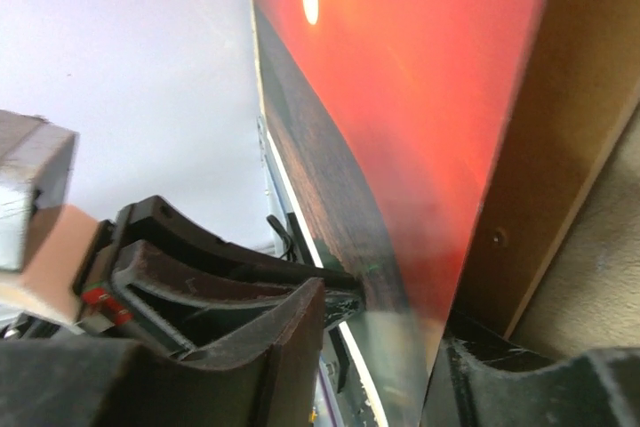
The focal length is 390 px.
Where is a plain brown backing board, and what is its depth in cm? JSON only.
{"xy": [604, 37], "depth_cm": 6.3}
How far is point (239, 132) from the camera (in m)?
0.572
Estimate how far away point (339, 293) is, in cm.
21.3
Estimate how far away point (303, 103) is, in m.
0.271
